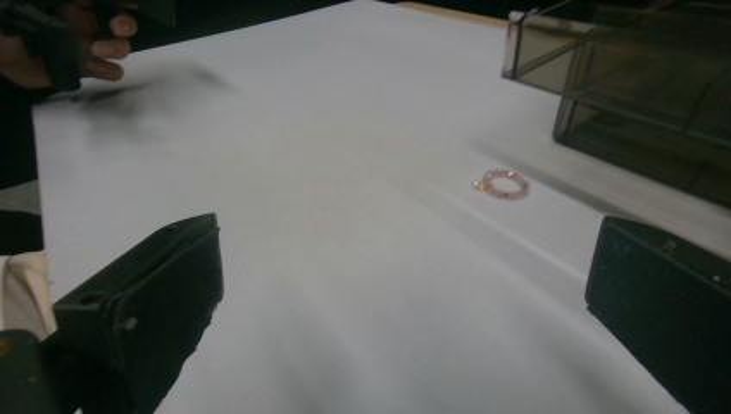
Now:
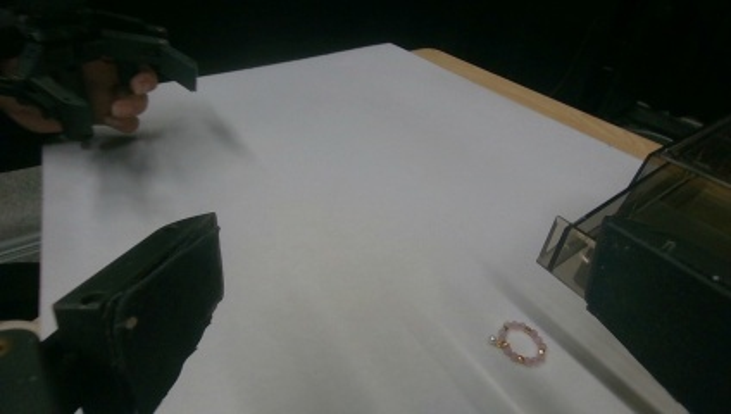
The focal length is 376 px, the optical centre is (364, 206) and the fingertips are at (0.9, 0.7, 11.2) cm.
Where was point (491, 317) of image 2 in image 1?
[474, 171]
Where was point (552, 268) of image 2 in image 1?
[517, 75]
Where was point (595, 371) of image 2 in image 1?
[576, 196]
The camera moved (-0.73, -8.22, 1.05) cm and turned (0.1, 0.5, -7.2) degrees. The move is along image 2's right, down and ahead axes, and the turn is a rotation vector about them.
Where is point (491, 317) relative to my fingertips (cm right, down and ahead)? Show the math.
Same point in image 1: (474, 171)
Lens distortion: small
Corrected for the turn = (474, 171) rotated by (-0.1, -0.5, 7.2) degrees = (474, 186)
Disparity in y = 186 - 317 = -131 px
Pixels from centre = 186 - 206 = -20 px
Depth = (focal length * move down - pixels from centre * move ahead) / disparity = (376 * (-8.22) - (-20) * 1.05) / (-131) = (-3090.72 - (-21)) / (-131) = -3069.72 / (-131) = 23.4 cm
Right of the camera = (x - centre x) * depth / focal length = (491 - 364) * 23.4 / 376 = 7.9 cm
Down from the camera = (y - centre y) * depth / focal length = (317 - 206) * 23.4 / 376 = 6.9 cm
Offset = (right, down, depth) - fingertips = (7.9, 6.9, 23.4) - (0.9, 0.7, 11.2) = (7.0, 6.2, 12.2) cm
Between the fingers? no
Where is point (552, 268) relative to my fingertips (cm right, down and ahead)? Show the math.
Same point in image 1: (517, 75)
Lens distortion: small
Corrected for the turn = (517, 75) rotated by (-0.1, -0.5, 7.2) degrees = (528, 96)
Disparity in y = 96 - 268 = -172 px
Pixels from centre = 96 - 206 = -110 px
Depth = (focal length * move down - pixels from centre * move ahead) / disparity = (376 * (-8.22) - (-110) * 1.05) / (-172) = (-3090.72 - (-115.5)) / (-172) = -2975.22 / (-172) = 17.3 cm
Right of the camera = (x - centre x) * depth / focal length = (552 - 364) * 17.3 / 376 = 8.7 cm
Down from the camera = (y - centre y) * depth / focal length = (268 - 206) * 17.3 / 376 = 2.9 cm
Offset = (right, down, depth) - fingertips = (8.7, 2.9, 17.3) - (0.9, 0.7, 11.2) = (7.8, 2.2, 6.1) cm
Between the fingers? no
